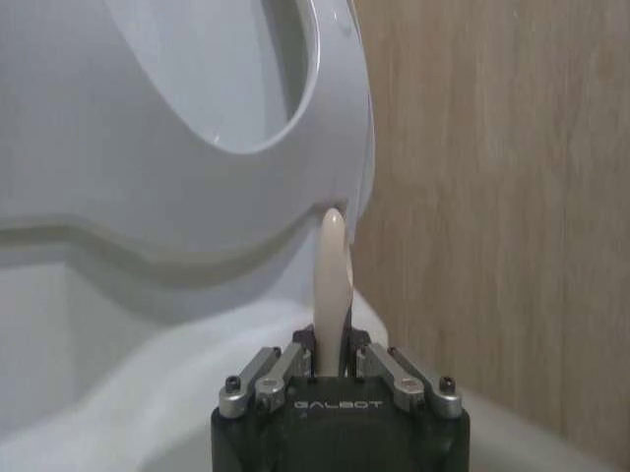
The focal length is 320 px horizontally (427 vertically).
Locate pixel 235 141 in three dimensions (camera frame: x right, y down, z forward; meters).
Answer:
(-0.084, -0.075, 0.328)

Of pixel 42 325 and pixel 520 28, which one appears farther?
pixel 520 28

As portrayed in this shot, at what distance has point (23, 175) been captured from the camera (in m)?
0.16

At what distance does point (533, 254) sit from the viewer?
527 mm

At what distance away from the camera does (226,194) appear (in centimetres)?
25.7

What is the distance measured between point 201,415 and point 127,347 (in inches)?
2.46

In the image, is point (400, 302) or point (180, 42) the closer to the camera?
point (180, 42)

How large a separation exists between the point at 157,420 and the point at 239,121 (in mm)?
224

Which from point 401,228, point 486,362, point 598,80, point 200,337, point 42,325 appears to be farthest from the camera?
point 401,228

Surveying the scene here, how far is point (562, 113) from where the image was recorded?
49.3 cm

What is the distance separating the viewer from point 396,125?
683mm

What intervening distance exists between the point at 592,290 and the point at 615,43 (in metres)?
0.27

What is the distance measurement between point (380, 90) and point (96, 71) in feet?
2.03

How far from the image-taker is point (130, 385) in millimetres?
211

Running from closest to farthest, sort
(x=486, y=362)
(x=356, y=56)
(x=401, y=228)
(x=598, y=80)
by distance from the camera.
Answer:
(x=356, y=56)
(x=598, y=80)
(x=486, y=362)
(x=401, y=228)

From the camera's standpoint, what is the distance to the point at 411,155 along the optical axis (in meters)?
0.66

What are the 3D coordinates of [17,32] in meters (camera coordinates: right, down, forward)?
(-0.133, -0.068, 0.141)

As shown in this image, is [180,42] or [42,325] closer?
[42,325]

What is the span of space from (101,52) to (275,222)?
0.17 m

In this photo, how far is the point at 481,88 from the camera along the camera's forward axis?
569mm

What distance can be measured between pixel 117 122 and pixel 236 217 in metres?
0.10

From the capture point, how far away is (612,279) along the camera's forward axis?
1.516 ft

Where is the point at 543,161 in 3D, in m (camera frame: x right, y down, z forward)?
(0.370, -0.093, 0.512)
